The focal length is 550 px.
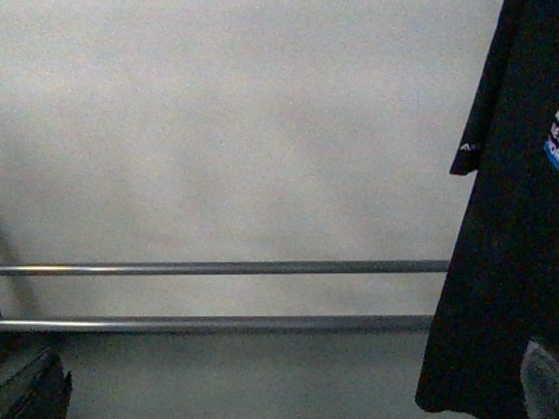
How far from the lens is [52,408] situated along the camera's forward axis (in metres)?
0.10

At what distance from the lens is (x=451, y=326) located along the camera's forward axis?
0.87 meters

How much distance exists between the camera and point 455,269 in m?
0.84

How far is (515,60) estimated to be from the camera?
2.305ft

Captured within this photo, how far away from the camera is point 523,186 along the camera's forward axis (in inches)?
28.10

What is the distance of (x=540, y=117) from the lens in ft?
2.20

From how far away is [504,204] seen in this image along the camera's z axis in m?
0.75

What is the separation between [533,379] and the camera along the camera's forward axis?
0.330 ft

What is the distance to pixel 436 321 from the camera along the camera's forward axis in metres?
0.90
